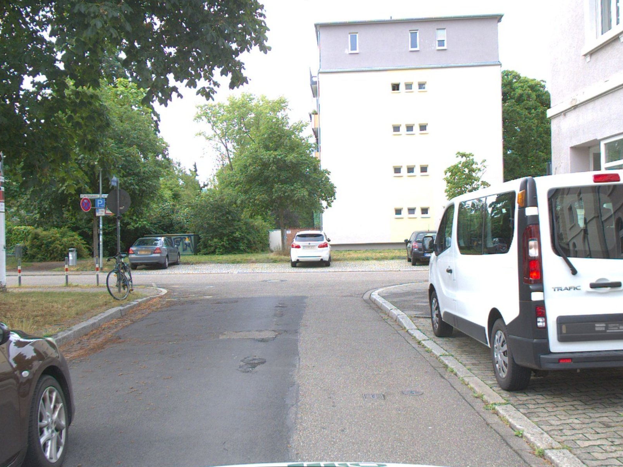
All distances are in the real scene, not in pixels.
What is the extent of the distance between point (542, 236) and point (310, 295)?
410 inches

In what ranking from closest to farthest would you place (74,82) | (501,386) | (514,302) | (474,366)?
(514,302) → (501,386) → (474,366) → (74,82)

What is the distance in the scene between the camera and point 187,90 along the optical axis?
1102 cm

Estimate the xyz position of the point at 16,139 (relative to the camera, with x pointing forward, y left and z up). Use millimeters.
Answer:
(11868, 5608, 1712)

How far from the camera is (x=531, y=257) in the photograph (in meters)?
5.41

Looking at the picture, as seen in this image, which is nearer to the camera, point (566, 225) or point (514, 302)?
point (566, 225)

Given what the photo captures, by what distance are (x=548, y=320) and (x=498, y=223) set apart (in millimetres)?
1398

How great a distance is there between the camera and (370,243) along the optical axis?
1727 inches

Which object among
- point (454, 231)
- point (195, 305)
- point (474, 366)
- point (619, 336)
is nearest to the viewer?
point (619, 336)

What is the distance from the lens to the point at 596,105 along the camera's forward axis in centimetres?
1276

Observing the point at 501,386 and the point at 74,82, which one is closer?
the point at 501,386

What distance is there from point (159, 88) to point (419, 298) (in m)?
6.89

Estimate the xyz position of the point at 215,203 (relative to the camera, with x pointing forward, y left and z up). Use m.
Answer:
(40.25, 6.15, 1.81)

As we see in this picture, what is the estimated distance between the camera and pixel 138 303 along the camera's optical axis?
1448 cm

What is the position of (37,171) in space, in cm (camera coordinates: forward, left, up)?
(1178, 517, 111)

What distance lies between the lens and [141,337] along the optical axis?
33.1 feet

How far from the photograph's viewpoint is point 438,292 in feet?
29.4

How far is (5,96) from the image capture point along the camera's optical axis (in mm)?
10953

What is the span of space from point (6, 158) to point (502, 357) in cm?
989

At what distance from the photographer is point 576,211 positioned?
5983 millimetres

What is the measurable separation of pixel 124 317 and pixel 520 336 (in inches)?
366

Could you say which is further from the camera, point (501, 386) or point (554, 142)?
point (554, 142)

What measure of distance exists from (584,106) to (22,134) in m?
11.3
